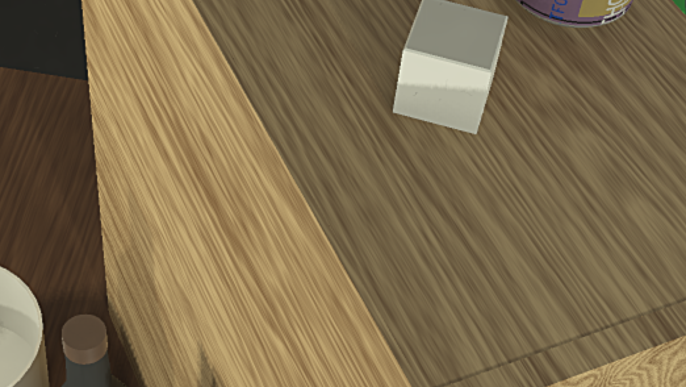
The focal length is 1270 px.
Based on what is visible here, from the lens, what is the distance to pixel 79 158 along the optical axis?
137.3 cm

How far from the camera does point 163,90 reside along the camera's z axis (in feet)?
2.59

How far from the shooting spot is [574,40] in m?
0.69

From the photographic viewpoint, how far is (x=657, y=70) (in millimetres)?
676

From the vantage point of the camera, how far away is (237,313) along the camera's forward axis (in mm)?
770

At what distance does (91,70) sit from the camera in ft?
3.24

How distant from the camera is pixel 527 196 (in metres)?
0.61

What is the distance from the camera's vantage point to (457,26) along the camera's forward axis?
0.62 meters
